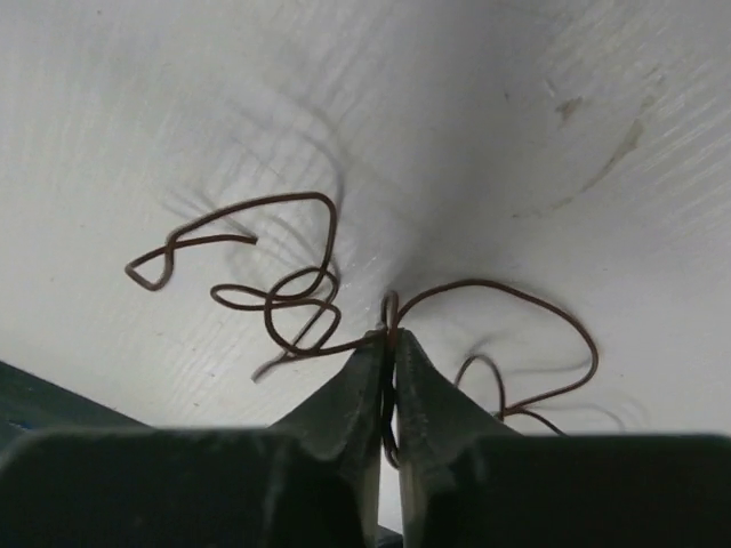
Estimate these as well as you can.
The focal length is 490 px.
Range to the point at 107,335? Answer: 19.3 cm
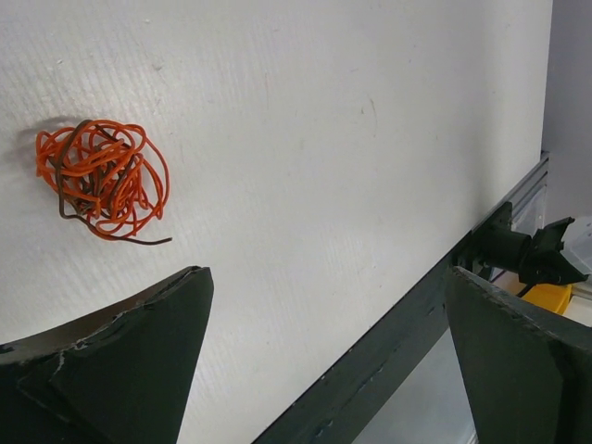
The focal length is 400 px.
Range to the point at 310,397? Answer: 39.7 cm
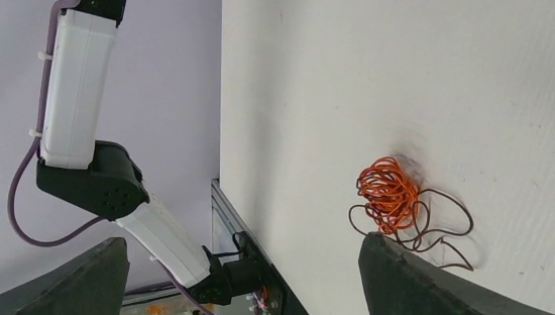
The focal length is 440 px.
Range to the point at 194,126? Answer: 94.4 cm
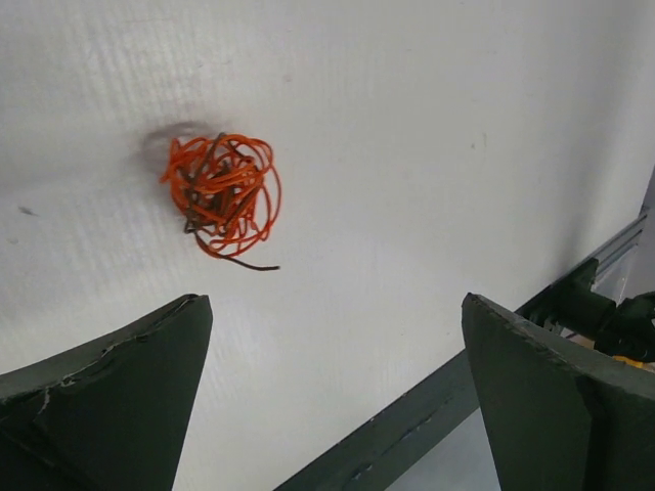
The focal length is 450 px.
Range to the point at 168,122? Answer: 20.1 cm
